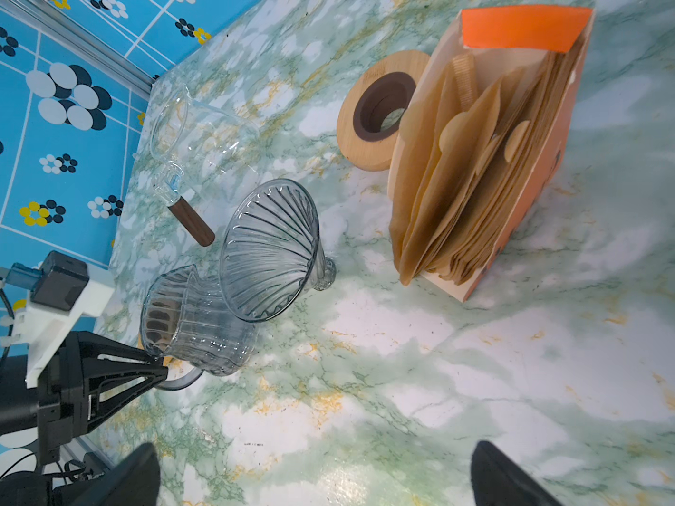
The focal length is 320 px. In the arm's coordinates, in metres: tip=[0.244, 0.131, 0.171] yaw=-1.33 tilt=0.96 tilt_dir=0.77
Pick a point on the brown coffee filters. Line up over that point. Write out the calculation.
Brown coffee filters: pixel (469, 168)
Where the gripper would land: (451, 418)
Gap right in the image ≈ 0.047 m
Gap up in the image ≈ 0.118 m
Image right, in the arm's axes = (cos(yaw), sin(yaw)) = (cos(-1.33), sin(-1.33)) = (0.238, -0.971)
Image up, in the arm's axes = (-sin(yaw), cos(yaw)) = (0.971, 0.238)
Move = gap right × image right + gap up × image up = 0.047 × (0.238, -0.971) + 0.118 × (0.971, 0.238) = (0.126, -0.018) m
New position = tip + move = (0.244, 0.131) + (0.126, -0.018) = (0.370, 0.113) m
Length of the move = √(0.126² + (-0.018)²) = 0.127 m
Lined up before moving (within 0.02 m)? 0.127 ≥ 0.02, so no
